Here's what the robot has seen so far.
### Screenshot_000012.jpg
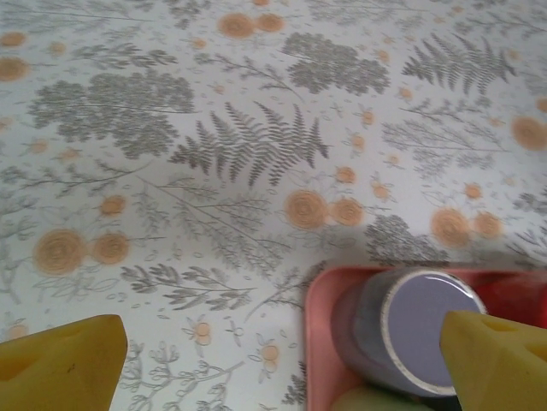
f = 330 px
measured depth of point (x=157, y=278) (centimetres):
27.9
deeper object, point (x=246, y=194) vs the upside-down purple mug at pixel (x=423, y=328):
point (x=246, y=194)
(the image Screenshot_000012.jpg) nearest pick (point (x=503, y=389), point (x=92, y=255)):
point (x=503, y=389)
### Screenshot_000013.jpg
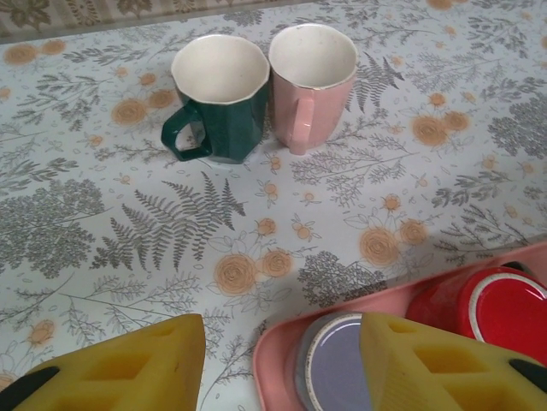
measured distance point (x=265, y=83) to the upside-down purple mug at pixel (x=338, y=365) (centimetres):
21.9
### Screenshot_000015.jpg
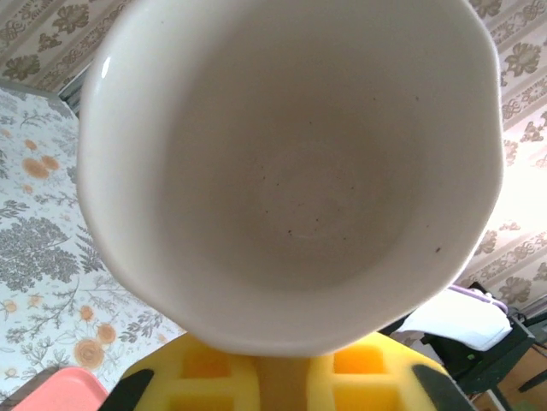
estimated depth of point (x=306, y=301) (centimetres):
7.9
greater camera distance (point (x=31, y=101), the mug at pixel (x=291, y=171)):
point (x=31, y=101)
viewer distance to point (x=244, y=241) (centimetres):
10.9
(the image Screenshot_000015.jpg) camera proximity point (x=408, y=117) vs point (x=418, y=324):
point (x=408, y=117)
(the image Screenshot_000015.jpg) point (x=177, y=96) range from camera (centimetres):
8.7
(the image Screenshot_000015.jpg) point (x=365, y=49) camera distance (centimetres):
8.5
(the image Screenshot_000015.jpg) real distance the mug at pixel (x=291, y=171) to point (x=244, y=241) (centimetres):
3.4
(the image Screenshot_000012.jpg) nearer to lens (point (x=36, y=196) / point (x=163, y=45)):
point (x=36, y=196)
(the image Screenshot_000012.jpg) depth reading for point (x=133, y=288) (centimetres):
27.4
